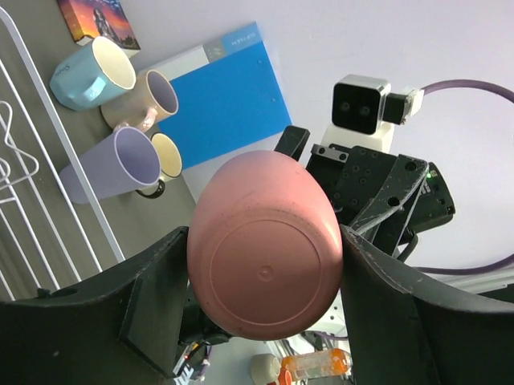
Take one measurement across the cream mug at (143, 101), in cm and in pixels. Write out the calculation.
True size ≈ 13.7 cm
Endpoints: (108, 123), (171, 85)
Size in pixels = √((171 - 108)² + (123 - 85)²) = 74 px
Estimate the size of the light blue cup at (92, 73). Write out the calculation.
True size ≈ 12.7 cm
Endpoints: (53, 93), (127, 56)
Size in pixels = √((127 - 53)² + (93 - 56)²) = 83 px
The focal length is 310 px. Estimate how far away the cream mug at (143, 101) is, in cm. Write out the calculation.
Depth = focal length × true size / size in pixels = 310 × 13.7 / 74 = 57.4 cm
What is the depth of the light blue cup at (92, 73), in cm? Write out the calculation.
Depth = focal length × true size / size in pixels = 310 × 12.7 / 83 = 47.4 cm
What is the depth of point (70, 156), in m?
0.36
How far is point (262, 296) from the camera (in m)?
0.11
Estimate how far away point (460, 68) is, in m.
0.64
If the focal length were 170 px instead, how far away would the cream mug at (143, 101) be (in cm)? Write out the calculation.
Depth = focal length × true size / size in pixels = 170 × 13.7 / 74 = 31.5 cm
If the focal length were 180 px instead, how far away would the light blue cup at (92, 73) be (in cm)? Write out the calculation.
Depth = focal length × true size / size in pixels = 180 × 12.7 / 83 = 27.5 cm
